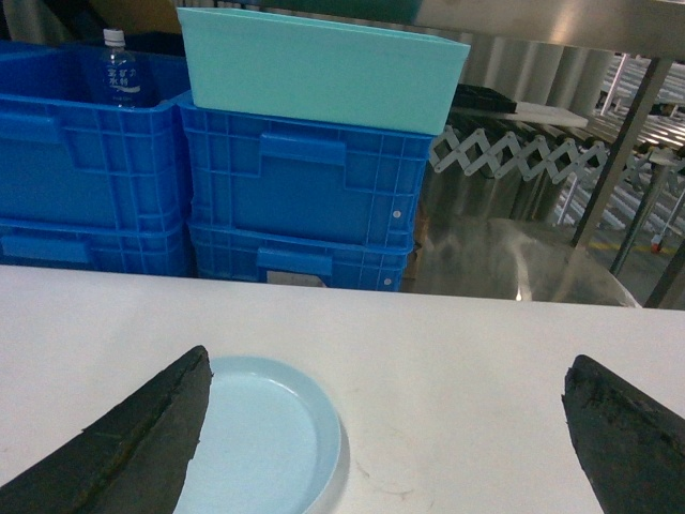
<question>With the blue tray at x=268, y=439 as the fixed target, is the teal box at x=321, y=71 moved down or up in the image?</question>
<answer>Down</answer>
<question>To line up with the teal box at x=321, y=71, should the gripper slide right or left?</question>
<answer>Left</answer>
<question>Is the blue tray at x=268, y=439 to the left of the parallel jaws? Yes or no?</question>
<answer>Yes</answer>
